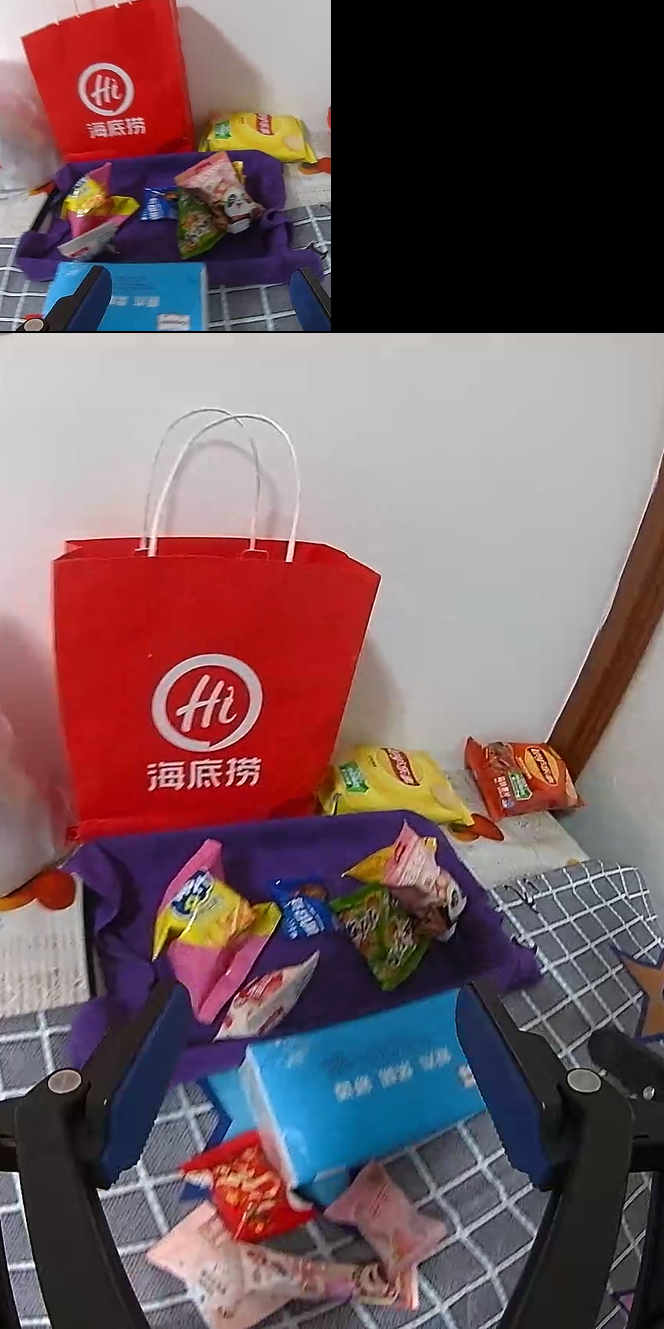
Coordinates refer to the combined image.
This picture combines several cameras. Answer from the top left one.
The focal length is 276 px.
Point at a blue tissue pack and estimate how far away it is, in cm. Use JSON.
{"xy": [142, 309], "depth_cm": 21.7}
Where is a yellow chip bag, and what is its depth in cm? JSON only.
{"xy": [259, 132], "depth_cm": 44.2}
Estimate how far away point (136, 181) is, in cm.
43.2
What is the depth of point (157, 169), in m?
0.432
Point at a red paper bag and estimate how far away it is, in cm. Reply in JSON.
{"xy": [111, 81], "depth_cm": 35.0}
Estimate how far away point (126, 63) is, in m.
0.332
